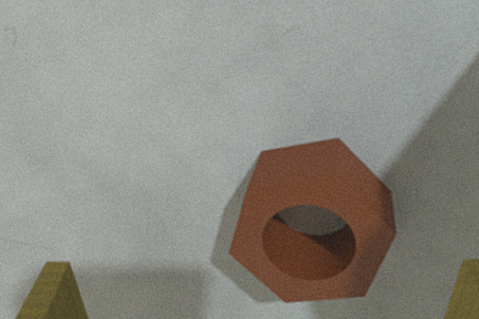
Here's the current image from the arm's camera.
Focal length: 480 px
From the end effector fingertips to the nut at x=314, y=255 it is 1.0 inches.
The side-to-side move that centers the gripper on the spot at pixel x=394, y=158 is 1.4 inches right.
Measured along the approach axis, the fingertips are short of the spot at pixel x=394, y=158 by 1.2 inches.
